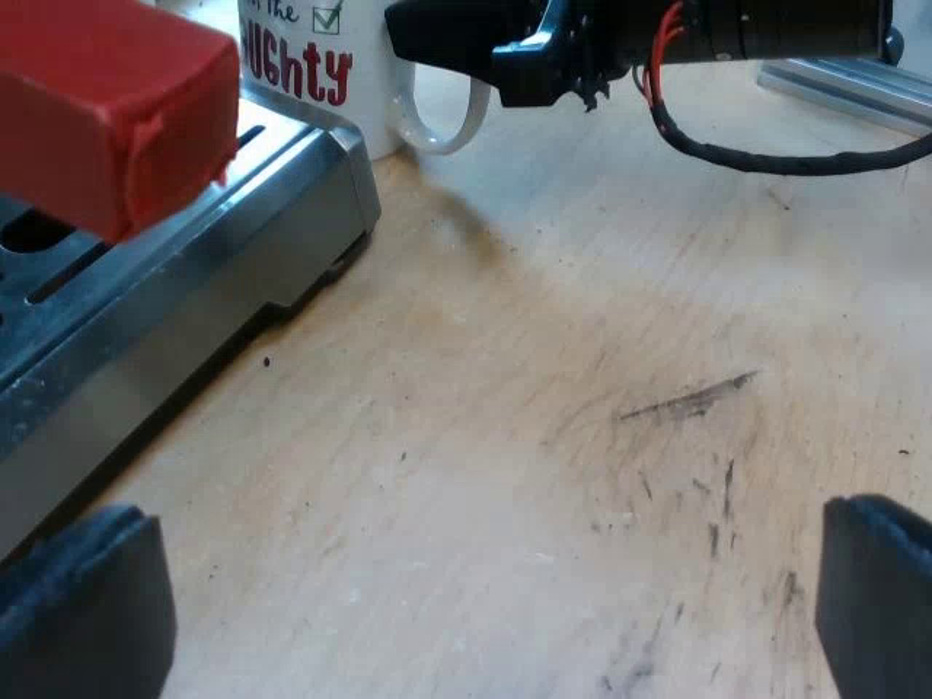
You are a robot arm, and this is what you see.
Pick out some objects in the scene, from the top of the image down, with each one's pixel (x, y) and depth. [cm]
red block: [115, 114], 7.9 cm
metal drip tray: [101, 344], 24.9 cm

